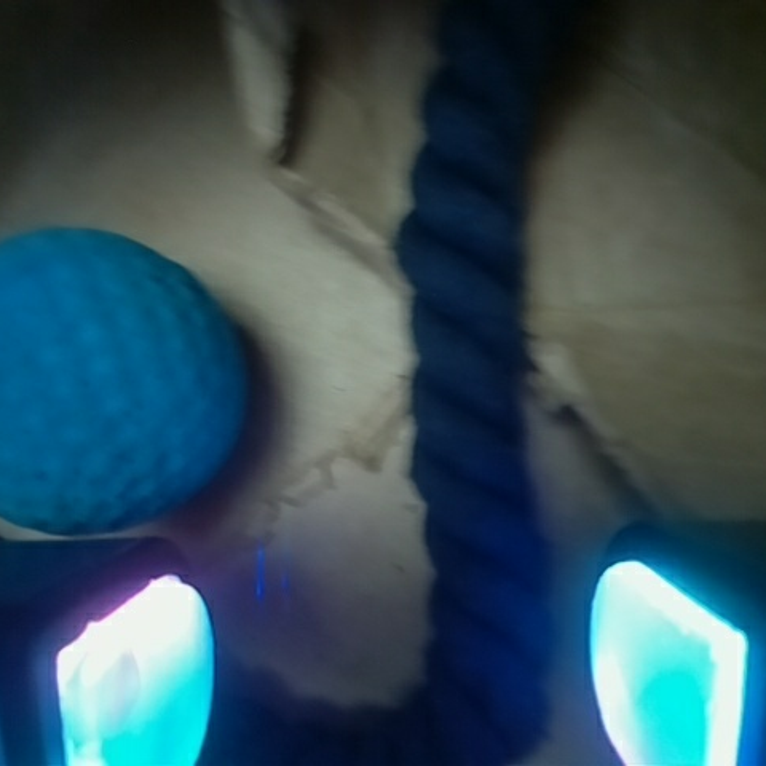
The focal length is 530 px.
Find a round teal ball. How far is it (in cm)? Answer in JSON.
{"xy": [80, 367], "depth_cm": 5.6}
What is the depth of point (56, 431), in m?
0.056
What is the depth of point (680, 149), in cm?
8.2
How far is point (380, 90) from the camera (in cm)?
8.1
